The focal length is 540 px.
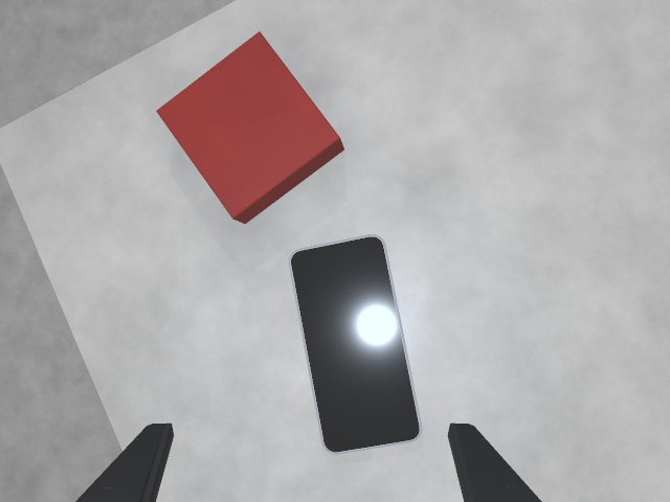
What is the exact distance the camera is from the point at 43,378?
1261 mm

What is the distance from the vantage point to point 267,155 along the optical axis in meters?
0.39

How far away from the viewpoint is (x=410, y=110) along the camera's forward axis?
1.351 feet

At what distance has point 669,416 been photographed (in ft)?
1.24

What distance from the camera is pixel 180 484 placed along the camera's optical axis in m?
0.41

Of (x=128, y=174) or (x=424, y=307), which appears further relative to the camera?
(x=128, y=174)

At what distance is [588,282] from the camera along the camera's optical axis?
1.278 ft

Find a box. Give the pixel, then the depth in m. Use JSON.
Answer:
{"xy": [250, 129], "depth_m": 0.389}

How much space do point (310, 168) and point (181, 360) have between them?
17.7 cm

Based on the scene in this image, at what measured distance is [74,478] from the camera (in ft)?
4.06

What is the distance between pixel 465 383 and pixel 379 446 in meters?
0.08

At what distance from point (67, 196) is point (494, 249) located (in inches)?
13.33

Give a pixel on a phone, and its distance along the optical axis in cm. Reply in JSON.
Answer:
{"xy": [355, 345], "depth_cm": 39.6}

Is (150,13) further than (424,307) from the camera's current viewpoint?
Yes

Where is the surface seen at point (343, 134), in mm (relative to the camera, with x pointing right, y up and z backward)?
(7, 90, -416)

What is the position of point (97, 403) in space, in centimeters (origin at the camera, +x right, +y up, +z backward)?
(-54.4, -34.9, -124.3)

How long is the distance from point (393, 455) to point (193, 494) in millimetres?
155

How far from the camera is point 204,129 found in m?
0.39
